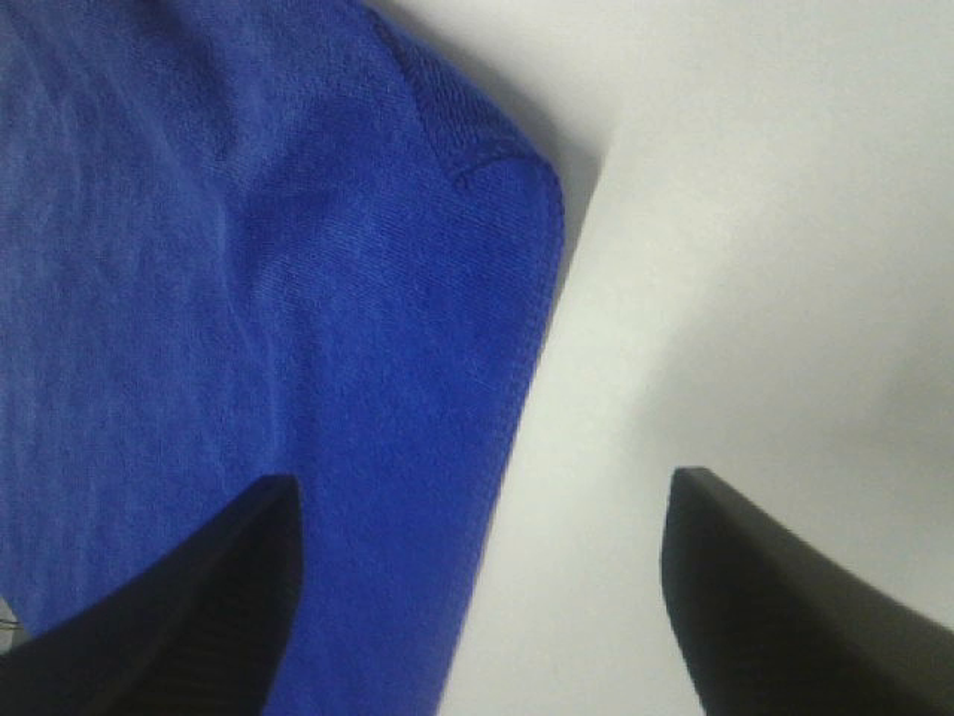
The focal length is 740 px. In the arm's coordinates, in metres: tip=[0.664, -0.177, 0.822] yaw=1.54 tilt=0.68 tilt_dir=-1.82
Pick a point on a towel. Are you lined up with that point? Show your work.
Towel: at (224, 297)
Where the gripper would land if lowered straight down: (671, 405)
Gap right in the image ~ -0.160 m
Gap up in the image ~ 0.009 m
Image right, in the arm's axes = (cos(yaw), sin(yaw)) = (cos(1.54), sin(1.54)) = (0.031, 1.000)
Image up, in the arm's axes = (-sin(yaw), cos(yaw)) = (-1.000, 0.031)
Move = gap right * image right + gap up * image up = -0.160 * (0.031, 1.000) + 0.009 * (-1.000, 0.031) = (-0.014, -0.160) m
Target = tip + move = (0.664, -0.177) + (-0.014, -0.160) = (0.650, -0.337) m
Length of the move = sqrt((-0.014)**2 + (-0.160)**2) = 0.161 m
Lined up (within 0.02 m)? 0.161 >= 0.02, so no
